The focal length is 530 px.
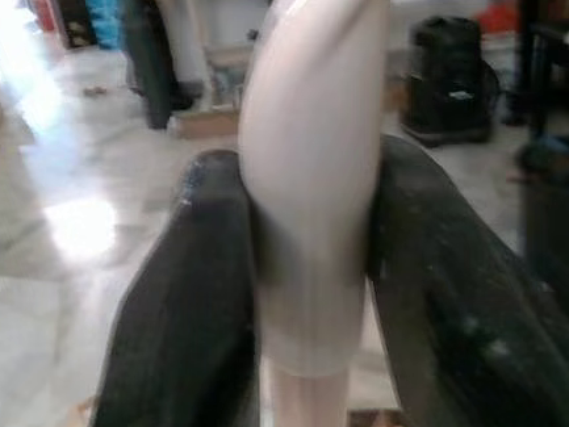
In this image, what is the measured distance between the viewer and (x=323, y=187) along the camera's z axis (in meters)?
0.074

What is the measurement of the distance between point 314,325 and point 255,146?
37mm

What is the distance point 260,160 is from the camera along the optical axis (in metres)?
0.075

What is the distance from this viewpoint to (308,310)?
0.304 ft

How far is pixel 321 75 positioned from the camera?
0.215 feet

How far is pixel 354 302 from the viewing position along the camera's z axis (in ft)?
0.314

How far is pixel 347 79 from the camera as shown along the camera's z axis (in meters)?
0.067

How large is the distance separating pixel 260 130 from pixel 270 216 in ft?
0.046

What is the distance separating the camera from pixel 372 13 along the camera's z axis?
6.3 centimetres

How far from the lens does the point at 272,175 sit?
0.075 m

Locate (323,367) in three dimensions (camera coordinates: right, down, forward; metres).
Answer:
(0.007, 0.030, 0.107)

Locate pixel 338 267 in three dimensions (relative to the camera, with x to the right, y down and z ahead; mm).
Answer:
(8, 8, 86)

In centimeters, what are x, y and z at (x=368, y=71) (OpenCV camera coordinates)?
(1.1, -1.8, 6.8)

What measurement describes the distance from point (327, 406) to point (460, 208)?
65mm

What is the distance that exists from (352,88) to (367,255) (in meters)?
0.030

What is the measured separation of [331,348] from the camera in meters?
0.103
